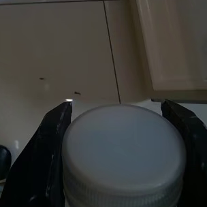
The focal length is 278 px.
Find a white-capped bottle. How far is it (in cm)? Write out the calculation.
Position in the image: (125, 156)
Edges: (63, 169), (184, 169)
Size in pixels = 184 - 63 = 121 px
Real size ≈ 3.2 cm
Depth = focal length * real size / size in pixels = 278 * 3.2 / 121 = 7.4 cm
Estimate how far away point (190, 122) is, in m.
0.082
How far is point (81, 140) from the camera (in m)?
0.080
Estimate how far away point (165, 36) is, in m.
0.726
